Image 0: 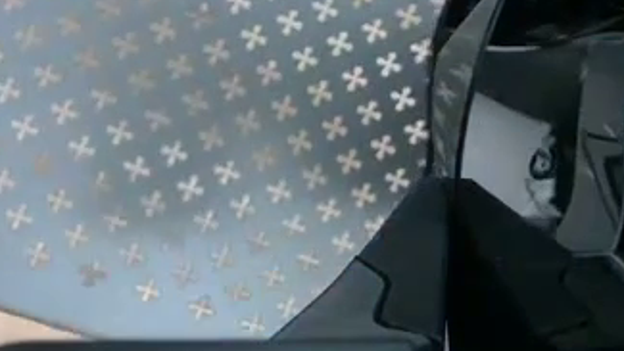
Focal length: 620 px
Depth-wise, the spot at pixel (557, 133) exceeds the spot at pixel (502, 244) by 0.078 m.
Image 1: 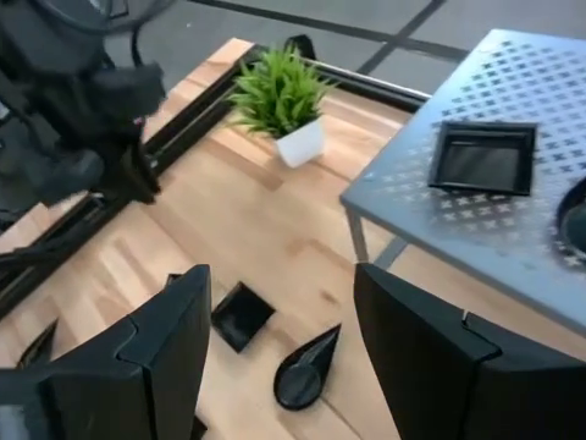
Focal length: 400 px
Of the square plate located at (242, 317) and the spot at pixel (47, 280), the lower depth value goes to the square plate located at (242, 317).
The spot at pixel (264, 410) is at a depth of 0.397 m.
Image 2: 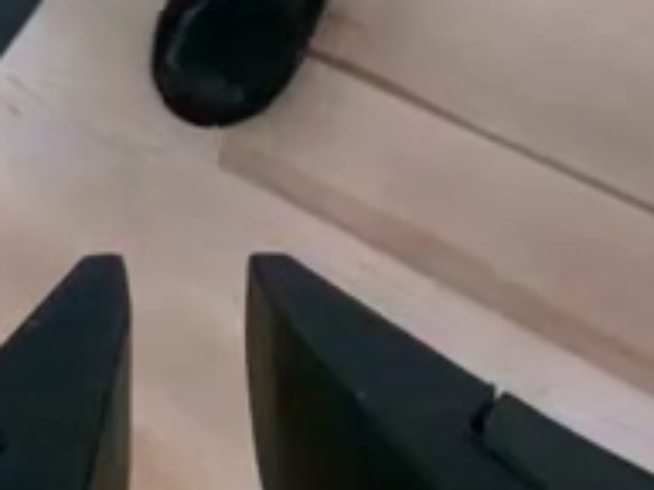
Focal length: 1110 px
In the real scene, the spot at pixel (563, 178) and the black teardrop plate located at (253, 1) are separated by 0.103 m, point to point.
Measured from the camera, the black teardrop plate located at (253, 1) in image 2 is 0.338 m away.
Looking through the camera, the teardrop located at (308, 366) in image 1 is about 0.396 m away.
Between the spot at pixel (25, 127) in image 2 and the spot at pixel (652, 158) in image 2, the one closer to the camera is the spot at pixel (652, 158) in image 2.
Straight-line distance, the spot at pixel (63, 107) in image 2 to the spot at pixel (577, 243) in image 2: 0.171 m.
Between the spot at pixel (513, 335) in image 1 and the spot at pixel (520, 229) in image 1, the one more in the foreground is the spot at pixel (513, 335) in image 1.
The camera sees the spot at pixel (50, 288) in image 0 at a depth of 0.193 m.
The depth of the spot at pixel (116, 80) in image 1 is 0.317 m.
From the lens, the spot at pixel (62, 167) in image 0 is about 0.188 m away.
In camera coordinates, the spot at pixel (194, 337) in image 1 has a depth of 0.082 m.
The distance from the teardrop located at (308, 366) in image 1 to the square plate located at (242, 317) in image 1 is 0.097 m.
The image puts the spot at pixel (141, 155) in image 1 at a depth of 0.392 m.
